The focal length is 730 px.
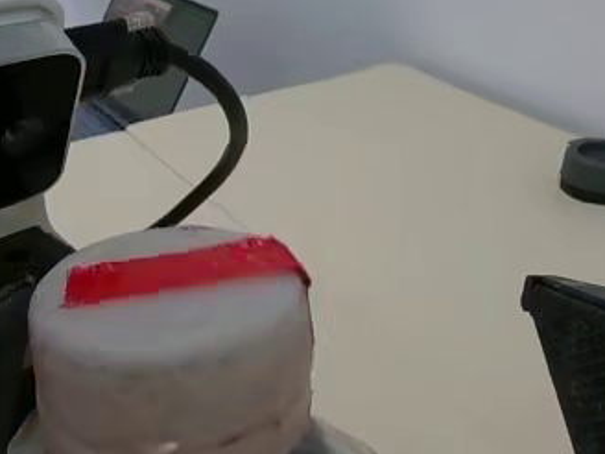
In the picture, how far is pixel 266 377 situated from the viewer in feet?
0.28

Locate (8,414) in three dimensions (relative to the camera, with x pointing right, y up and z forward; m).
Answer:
(-0.034, -0.022, 0.082)

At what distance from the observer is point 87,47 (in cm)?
14.9

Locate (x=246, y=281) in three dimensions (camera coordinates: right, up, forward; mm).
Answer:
(-7, -7, 92)

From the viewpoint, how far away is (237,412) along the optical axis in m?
0.09

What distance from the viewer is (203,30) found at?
2.683 feet

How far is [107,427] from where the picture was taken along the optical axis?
84 millimetres

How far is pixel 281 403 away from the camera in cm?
8.9

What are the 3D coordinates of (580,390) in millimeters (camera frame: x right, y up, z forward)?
(34, -20, 94)

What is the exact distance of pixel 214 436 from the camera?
8.5 cm

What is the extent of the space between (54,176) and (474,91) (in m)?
0.71

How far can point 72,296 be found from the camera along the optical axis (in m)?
0.09

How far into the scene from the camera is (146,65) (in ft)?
0.55
